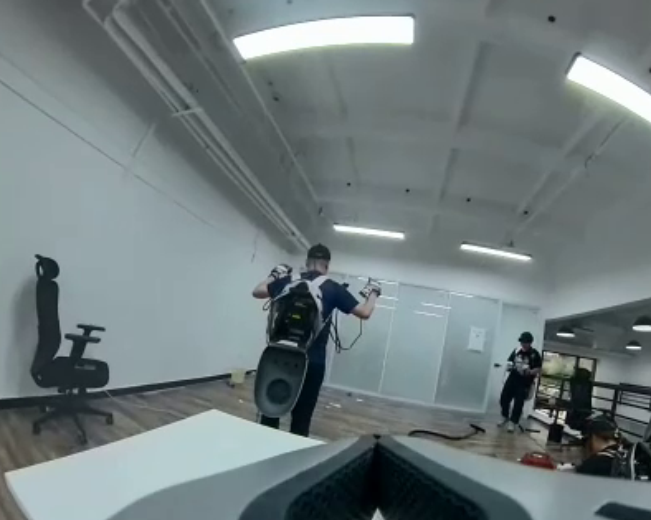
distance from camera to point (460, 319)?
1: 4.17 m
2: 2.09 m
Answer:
1: 4.17 m
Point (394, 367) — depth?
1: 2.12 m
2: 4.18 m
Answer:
2: 4.18 m
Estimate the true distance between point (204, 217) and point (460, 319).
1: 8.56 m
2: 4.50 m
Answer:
2: 4.50 m
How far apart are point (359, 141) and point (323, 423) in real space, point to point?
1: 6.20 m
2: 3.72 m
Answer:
2: 3.72 m
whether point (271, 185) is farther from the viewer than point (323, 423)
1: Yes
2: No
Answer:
1: Yes
